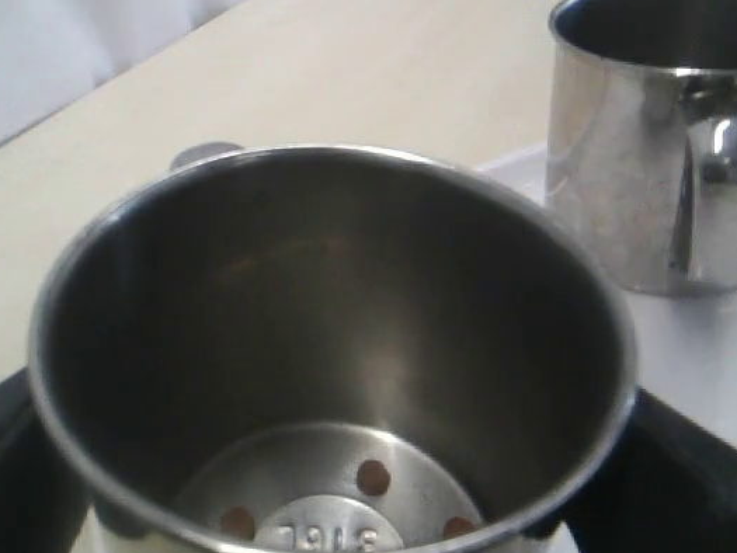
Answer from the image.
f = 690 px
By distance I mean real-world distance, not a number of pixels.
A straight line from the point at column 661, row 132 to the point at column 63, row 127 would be 309 mm long.
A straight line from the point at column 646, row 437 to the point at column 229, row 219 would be 72 mm long.
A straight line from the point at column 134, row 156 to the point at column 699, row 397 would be 267 mm long.
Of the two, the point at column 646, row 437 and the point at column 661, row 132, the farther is the point at column 661, row 132.
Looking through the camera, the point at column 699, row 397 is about 192 mm away.
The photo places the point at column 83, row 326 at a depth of 97 mm.
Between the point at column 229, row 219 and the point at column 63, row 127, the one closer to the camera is the point at column 229, row 219.
